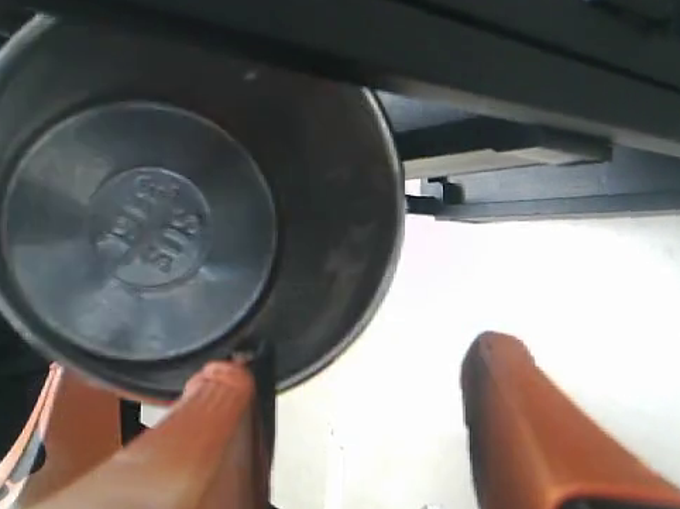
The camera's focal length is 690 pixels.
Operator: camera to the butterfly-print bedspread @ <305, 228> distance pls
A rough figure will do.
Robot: I'd need a view that shows the butterfly-print bedspread, and this one doesn't.
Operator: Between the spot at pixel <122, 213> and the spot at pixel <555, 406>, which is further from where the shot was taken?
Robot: The spot at pixel <122, 213> is deeper.
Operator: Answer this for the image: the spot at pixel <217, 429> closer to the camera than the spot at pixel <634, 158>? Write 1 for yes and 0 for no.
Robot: 1
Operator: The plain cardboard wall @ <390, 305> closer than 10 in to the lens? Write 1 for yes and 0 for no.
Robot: This photo doesn't show any plain cardboard wall.
